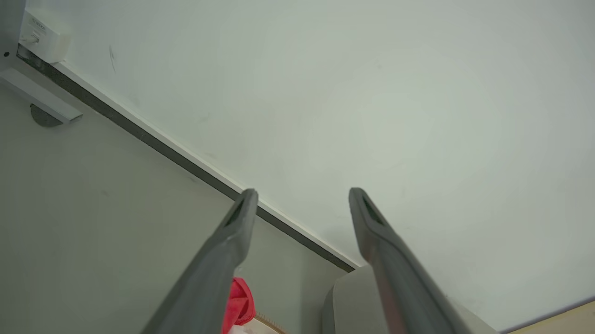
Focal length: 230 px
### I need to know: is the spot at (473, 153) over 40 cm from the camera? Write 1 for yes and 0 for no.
1

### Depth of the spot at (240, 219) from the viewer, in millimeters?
89

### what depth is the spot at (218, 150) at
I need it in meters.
0.710

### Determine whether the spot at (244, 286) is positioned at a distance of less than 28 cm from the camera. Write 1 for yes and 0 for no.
0

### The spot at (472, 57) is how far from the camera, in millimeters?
538

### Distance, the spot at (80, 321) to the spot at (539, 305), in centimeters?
192.3

